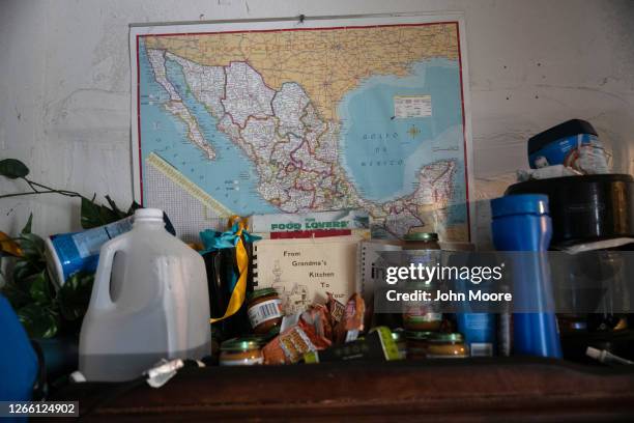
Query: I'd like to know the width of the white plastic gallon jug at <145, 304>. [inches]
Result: 7.2 inches.
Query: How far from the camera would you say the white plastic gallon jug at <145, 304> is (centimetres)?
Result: 86.1 centimetres.
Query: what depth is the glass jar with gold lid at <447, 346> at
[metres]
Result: 0.825 metres.
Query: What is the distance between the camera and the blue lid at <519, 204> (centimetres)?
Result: 87.4 centimetres.
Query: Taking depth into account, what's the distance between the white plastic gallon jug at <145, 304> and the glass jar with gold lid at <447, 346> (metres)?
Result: 0.438 metres.
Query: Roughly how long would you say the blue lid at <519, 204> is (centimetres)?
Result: 8.4 centimetres.
